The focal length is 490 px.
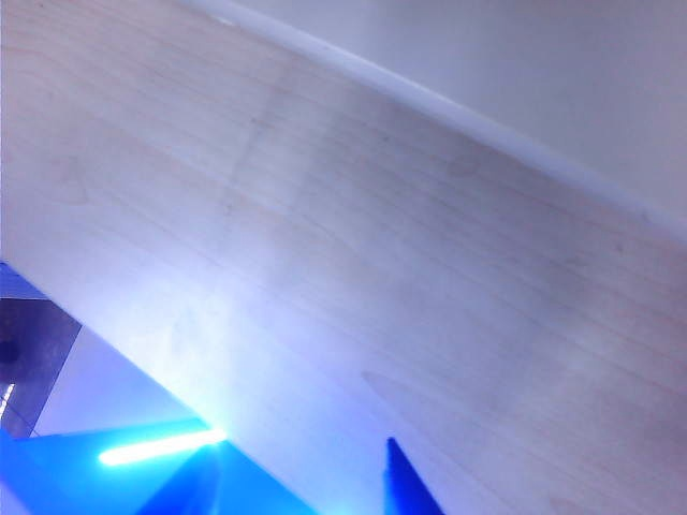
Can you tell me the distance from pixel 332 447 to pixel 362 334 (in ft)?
0.152

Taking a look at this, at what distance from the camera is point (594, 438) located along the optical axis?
0.527 ft

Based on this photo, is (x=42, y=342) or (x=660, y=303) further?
(x=42, y=342)

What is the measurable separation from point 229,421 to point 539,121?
0.558 feet

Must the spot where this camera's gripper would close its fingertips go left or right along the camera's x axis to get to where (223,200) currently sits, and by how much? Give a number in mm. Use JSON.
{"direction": "left", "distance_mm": 49}

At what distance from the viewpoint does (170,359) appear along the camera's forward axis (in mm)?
225

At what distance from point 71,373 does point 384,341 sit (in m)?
1.301

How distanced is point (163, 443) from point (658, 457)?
0.473 metres

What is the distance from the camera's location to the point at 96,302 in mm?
245

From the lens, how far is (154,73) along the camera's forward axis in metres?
0.245

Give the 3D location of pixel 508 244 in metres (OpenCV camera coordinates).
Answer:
(0.057, -0.004, 0.176)

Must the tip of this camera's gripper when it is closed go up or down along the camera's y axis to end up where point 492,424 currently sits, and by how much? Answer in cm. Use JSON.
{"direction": "down", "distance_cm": 2.2}

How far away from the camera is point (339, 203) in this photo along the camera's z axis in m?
0.202

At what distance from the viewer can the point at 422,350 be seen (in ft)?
0.603

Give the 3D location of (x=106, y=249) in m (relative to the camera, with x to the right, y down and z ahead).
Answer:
(-0.122, -0.003, 0.246)

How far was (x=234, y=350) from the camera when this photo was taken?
0.701 feet

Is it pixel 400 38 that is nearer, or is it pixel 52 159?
pixel 400 38

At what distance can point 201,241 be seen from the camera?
225 mm

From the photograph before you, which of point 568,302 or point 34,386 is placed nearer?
point 568,302

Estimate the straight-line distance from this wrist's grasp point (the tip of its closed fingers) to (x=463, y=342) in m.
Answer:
0.097

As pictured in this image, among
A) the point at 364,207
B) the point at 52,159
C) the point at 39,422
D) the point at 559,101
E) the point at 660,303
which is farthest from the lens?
the point at 39,422

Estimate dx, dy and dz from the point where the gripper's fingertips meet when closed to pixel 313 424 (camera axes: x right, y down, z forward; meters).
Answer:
(-0.006, 0.031, 0.101)

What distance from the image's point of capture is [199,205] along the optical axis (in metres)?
0.228

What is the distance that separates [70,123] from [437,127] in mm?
200

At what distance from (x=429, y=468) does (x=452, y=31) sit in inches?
5.73

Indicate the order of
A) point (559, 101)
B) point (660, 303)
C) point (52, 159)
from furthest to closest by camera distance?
1. point (52, 159)
2. point (660, 303)
3. point (559, 101)

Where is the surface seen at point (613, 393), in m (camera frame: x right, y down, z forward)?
(0.086, 0.045, 0.160)
